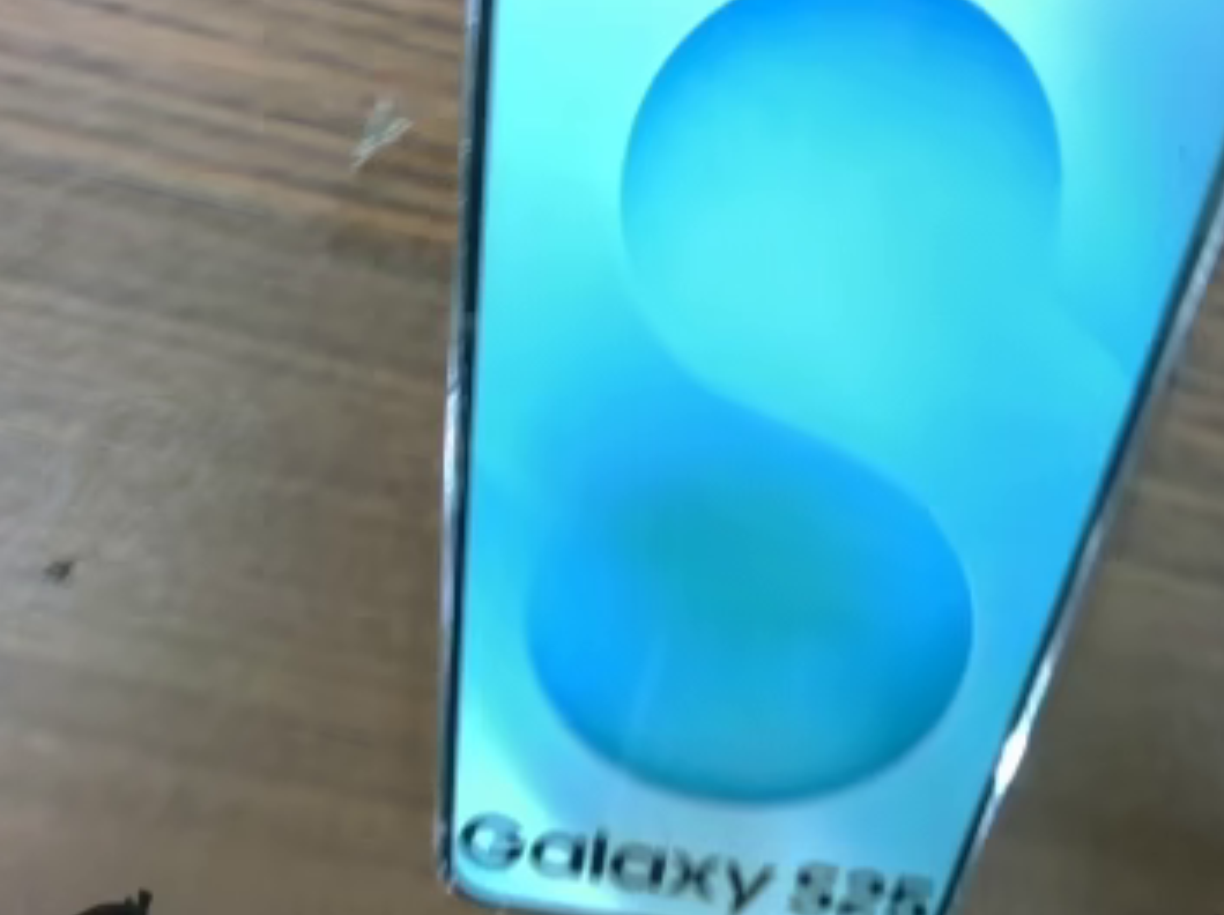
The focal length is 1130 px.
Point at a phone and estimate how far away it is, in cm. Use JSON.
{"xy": [858, 175], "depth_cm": 10.3}
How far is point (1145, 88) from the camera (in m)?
0.099
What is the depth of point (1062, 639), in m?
0.140
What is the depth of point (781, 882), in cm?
15.0
